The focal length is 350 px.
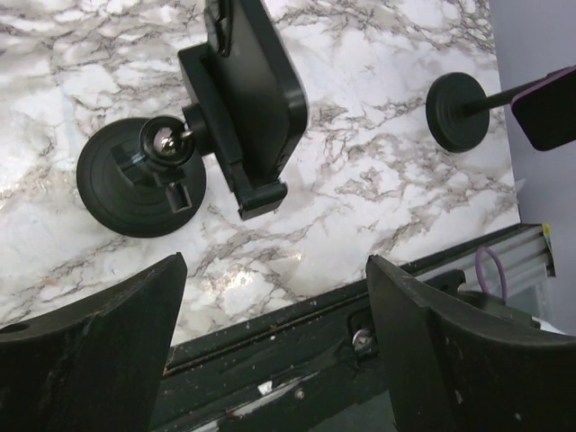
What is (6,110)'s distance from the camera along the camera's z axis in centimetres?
29.0

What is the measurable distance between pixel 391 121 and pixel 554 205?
333mm

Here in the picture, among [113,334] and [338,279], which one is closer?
[113,334]

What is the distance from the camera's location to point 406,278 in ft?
0.373

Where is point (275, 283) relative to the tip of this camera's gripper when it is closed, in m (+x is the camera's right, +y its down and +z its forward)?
(-0.010, 0.051, 0.242)

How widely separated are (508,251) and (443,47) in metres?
0.327

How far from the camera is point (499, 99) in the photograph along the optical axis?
1.444 ft

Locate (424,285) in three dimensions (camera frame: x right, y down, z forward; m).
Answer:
(0.041, 0.020, 0.107)

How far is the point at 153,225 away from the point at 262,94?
0.247 metres

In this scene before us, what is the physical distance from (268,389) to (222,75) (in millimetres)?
344

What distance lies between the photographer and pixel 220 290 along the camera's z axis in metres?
0.365

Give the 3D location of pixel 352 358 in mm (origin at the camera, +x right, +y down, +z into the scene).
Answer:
(76, 170, 431)

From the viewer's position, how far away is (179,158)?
0.580 ft

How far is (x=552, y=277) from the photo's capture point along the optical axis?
594 mm

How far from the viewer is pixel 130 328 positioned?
0.326 ft

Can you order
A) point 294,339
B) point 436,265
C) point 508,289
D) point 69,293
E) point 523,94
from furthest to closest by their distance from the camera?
point 508,289, point 436,265, point 294,339, point 523,94, point 69,293

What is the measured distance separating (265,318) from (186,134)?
0.862ft

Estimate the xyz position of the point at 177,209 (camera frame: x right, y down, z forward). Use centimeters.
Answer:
(-6.5, -0.6, 20.2)

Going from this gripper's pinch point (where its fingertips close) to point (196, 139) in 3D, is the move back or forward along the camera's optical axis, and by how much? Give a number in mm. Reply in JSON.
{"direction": "forward", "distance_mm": 23}

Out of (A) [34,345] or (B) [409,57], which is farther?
(B) [409,57]

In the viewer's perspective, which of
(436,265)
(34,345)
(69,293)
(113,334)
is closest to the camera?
(34,345)

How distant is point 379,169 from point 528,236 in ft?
1.057

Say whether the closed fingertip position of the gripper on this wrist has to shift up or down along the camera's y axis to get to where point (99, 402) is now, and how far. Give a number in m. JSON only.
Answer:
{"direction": "down", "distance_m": 0.025}

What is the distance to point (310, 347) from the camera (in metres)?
0.409

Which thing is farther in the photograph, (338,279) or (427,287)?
(338,279)

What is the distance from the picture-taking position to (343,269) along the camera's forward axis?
0.428 metres

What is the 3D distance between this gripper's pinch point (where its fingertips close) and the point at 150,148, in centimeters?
8.5
